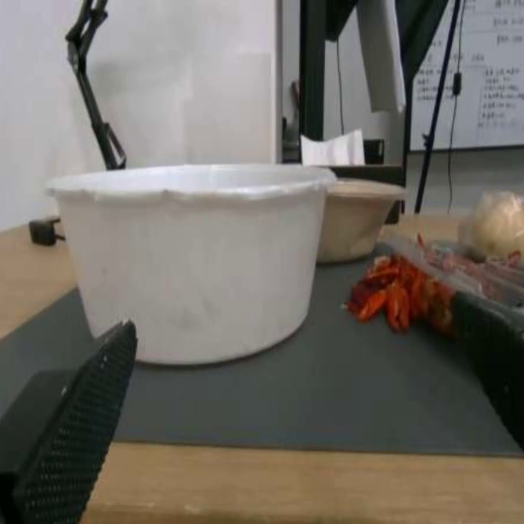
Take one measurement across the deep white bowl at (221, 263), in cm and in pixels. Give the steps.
Physical span ≈ 16.9 cm
Edges: (75, 267), (314, 261)
Span in the image = √((314 − 75)² + (267 − 261)²) = 239 px
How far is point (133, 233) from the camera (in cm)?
22.4
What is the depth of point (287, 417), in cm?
21.2
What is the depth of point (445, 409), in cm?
21.5
